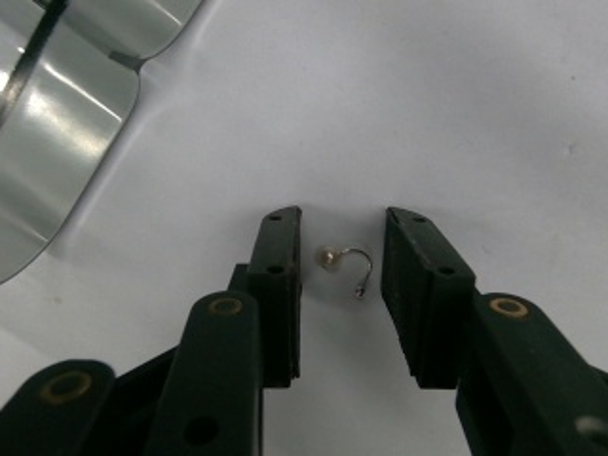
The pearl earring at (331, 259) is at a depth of 0.110 m.
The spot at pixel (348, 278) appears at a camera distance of 0.111 m.
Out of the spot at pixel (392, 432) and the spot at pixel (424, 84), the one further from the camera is the spot at pixel (392, 432).
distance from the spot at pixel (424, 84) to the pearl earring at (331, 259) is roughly 0.049 m
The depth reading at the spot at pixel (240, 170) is 0.105 m.
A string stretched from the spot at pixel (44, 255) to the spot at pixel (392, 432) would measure 0.110 m.
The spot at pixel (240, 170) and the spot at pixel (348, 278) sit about 0.040 m from each other.
